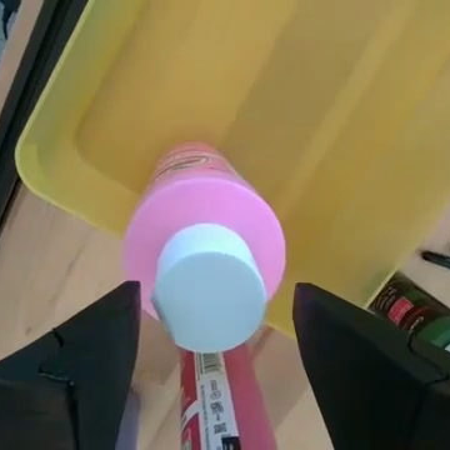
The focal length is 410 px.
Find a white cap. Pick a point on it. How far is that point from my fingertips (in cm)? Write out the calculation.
Where the fingertips would meet: pixel (216, 299), depth ≈ 11.0 cm
White cap: pixel (210, 286), depth ≈ 9.3 cm
Forward = object depth - fingertip depth = 9.3 - 11.0 = -1.7 cm
Right of the fingertips ≈ -0.3 cm
Down from the fingertips ≈ -0.6 cm
Distance = √(forward² + right² + down²) = √((-1.7)² + (-0.3)² + (-0.6)²) = 1.8 cm
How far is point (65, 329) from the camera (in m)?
0.076
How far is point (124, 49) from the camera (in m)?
0.229
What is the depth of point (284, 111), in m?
0.241
